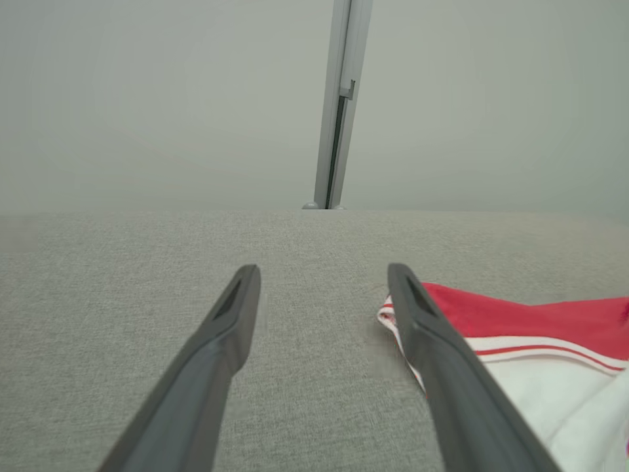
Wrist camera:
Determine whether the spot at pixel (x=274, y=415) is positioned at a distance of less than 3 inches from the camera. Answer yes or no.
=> no
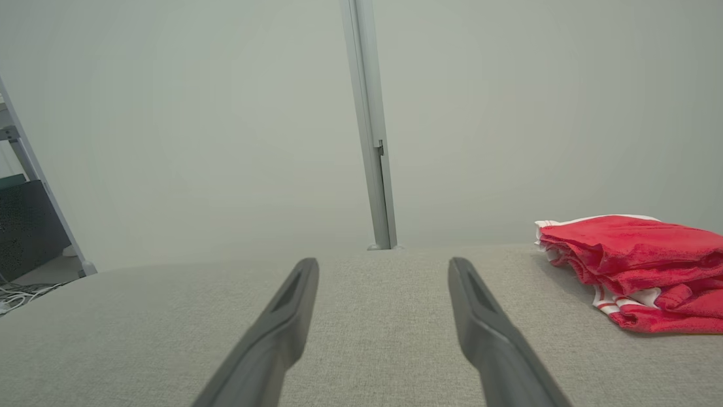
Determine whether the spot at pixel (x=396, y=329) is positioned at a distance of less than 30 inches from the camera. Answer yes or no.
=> yes
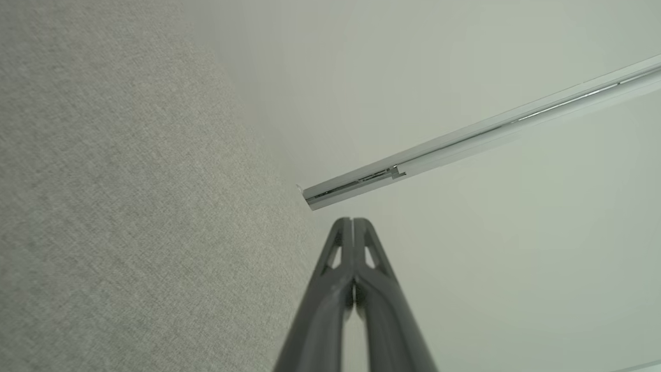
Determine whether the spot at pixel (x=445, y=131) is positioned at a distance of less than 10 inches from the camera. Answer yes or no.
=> no
